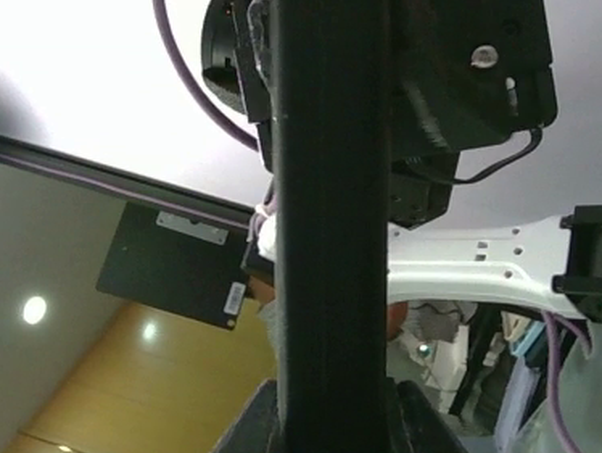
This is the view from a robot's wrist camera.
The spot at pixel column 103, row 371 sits 399 centimetres from the camera.
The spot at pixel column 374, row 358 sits 8 centimetres from the camera.
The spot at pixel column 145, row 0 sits 73 centimetres from the camera.
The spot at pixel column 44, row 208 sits 340 centimetres from the camera.
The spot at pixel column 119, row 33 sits 76 centimetres from the camera.
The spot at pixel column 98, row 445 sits 379 centimetres from the camera.
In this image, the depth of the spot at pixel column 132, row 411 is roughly 386 centimetres.
